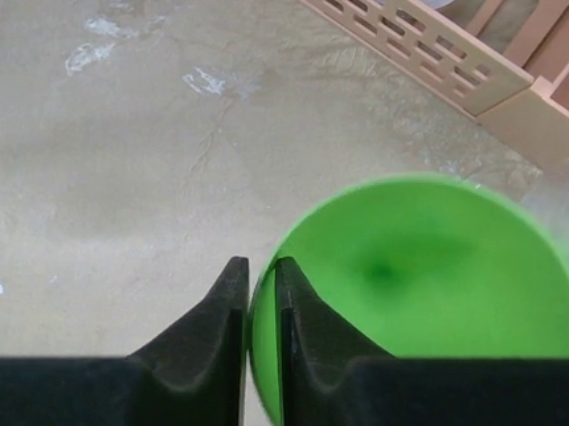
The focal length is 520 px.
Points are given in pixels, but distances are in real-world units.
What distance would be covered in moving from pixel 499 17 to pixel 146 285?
0.247 meters

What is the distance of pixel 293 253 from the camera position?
16.2cm

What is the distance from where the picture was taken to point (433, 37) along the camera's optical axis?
219 millimetres

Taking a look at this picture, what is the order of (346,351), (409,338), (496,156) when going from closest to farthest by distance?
(346,351) < (409,338) < (496,156)

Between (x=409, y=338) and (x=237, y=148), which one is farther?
(x=237, y=148)

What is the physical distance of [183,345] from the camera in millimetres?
84

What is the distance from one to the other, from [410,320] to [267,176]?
0.482 feet

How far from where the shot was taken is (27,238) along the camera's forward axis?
313 millimetres

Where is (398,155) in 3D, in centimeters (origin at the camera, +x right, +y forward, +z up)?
(6.3, 28.9, 3.2)

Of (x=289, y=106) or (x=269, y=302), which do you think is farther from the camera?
(x=289, y=106)

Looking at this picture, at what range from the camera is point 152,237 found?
1.001 feet

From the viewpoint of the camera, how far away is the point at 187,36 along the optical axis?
11.74 inches

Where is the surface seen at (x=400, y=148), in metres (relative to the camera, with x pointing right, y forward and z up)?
(0.064, 0.289, 0.035)

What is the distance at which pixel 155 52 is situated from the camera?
0.300 m

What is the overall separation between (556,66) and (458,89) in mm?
56

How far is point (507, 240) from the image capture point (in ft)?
0.502

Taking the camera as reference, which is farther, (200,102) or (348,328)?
(200,102)

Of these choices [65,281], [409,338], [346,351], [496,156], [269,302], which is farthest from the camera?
[65,281]

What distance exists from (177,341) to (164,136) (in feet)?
0.761

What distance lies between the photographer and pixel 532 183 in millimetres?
280

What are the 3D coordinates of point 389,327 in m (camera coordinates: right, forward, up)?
(0.035, 0.172, -0.038)

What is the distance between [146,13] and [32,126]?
9.7 cm
